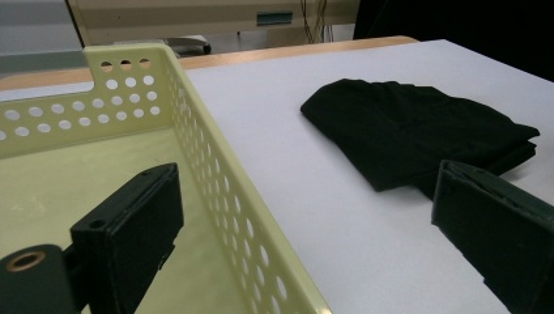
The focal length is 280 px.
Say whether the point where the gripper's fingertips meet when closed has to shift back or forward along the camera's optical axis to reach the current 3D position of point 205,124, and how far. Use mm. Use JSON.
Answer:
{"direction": "forward", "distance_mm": 50}

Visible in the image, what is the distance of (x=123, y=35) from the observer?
4.072ft

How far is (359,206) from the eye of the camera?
23.2 centimetres

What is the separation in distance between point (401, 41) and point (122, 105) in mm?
631

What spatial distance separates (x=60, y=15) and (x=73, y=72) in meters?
0.929

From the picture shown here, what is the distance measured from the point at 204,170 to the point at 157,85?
0.121 metres

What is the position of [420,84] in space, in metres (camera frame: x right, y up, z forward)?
(0.220, 0.110, 0.430)

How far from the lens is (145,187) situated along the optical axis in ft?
0.239

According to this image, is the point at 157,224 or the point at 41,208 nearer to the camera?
the point at 157,224

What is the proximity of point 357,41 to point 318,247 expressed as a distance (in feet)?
1.827

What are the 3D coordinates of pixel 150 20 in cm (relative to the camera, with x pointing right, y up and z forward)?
(-55.9, 60.8, 125.5)

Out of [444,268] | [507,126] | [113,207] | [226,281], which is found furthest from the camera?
[507,126]

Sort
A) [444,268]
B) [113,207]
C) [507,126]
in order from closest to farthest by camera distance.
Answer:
1. [113,207]
2. [444,268]
3. [507,126]

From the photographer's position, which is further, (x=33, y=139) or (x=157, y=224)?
(x=33, y=139)

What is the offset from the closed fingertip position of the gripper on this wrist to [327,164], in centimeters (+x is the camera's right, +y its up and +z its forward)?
(3.8, -0.1, 15.7)

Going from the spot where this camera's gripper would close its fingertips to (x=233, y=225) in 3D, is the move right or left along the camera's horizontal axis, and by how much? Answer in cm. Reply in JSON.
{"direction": "left", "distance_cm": 3.4}

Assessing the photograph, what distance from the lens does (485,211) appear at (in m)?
0.070

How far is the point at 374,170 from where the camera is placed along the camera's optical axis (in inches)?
9.57

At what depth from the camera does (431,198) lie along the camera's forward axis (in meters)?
0.242

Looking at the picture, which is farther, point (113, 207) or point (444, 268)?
point (444, 268)

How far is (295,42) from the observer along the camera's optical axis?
5.928 ft

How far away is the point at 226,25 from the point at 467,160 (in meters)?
1.416

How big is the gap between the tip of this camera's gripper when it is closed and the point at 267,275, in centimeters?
4.6

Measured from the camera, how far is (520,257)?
0.205ft

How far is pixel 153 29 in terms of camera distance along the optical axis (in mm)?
1283

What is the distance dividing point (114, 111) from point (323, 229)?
0.698 ft

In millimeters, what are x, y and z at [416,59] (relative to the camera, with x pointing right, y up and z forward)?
(256, 177, 513)
